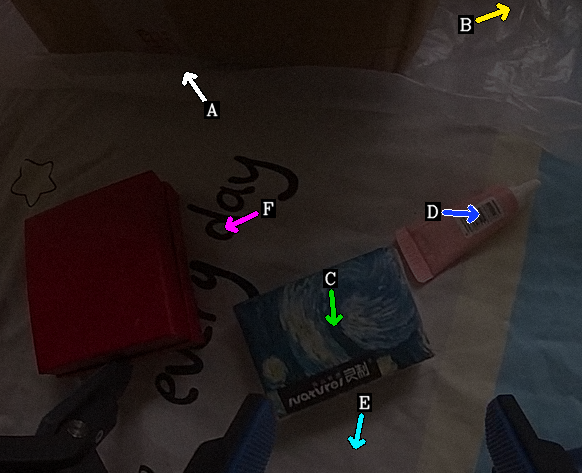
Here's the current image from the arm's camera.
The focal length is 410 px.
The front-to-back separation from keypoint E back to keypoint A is 1.8 in.
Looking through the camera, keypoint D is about 6.3 in away.
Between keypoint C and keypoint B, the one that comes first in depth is keypoint C.
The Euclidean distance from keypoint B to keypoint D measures 5.5 in.
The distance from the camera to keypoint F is 7.0 in.
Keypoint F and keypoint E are 4.2 in apart.
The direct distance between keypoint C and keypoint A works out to 5.6 in.
